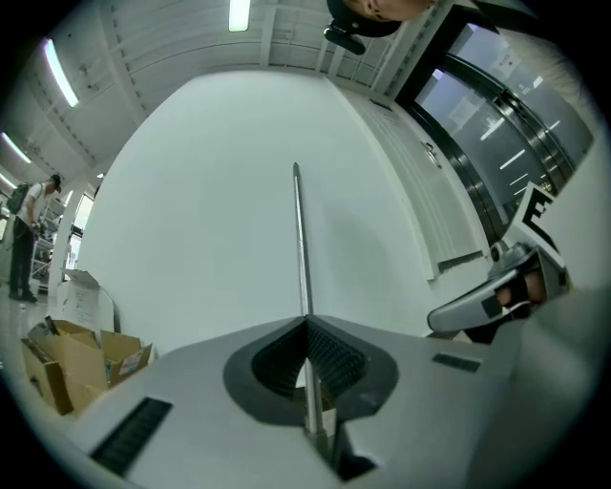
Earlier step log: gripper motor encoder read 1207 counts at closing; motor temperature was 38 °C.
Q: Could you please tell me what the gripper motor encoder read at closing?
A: 1207 counts
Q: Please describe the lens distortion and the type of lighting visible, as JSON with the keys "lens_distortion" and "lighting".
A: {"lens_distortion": "strong fisheye curvature with dark corners", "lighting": "bright indoor ceiling tube lights"}
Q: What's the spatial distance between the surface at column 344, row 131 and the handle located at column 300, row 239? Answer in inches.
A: 26.4 inches
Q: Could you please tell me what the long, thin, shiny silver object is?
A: It is a slender metal rod with a pointed tip.
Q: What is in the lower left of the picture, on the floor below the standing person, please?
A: Open cardboard boxes
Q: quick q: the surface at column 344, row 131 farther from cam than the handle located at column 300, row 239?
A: yes
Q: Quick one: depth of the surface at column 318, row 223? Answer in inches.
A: 15.8 inches
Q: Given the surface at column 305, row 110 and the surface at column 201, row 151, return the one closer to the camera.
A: the surface at column 201, row 151
